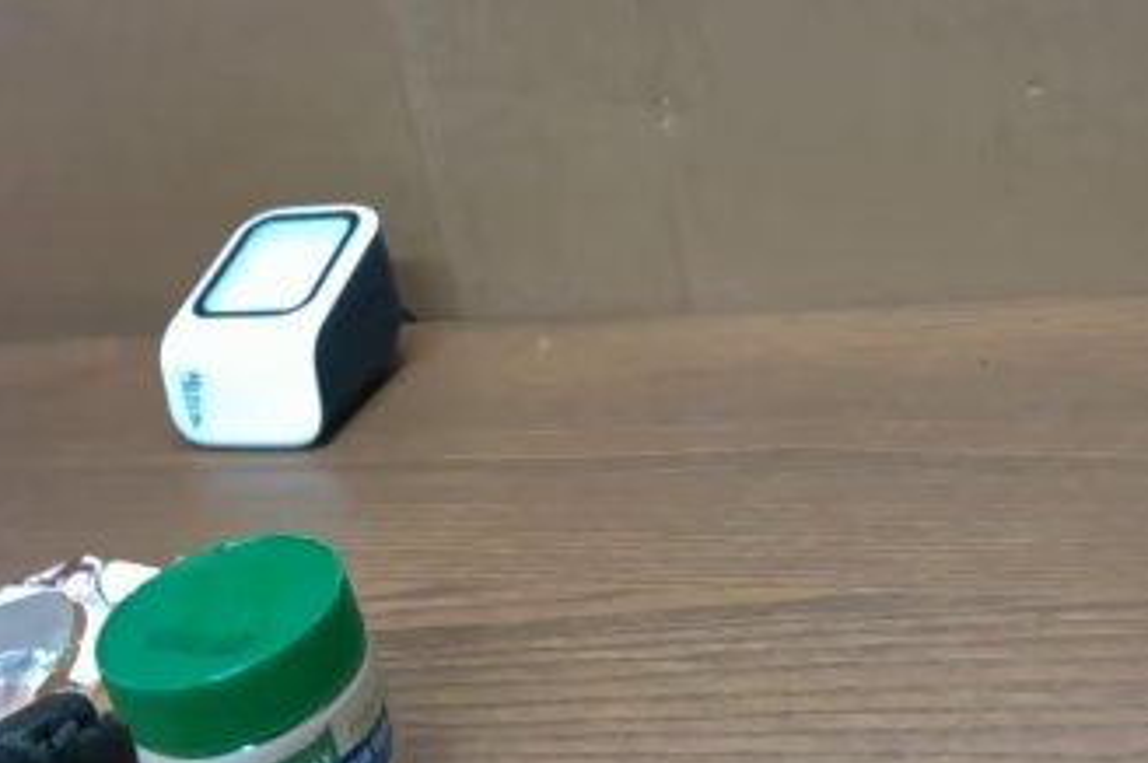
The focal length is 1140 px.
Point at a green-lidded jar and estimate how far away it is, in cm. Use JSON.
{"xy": [229, 649], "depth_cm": 29.0}
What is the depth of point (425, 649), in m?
0.414
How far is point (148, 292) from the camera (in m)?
0.757
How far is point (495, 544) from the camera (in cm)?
47.2
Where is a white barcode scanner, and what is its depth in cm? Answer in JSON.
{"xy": [278, 351], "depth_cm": 55.6}
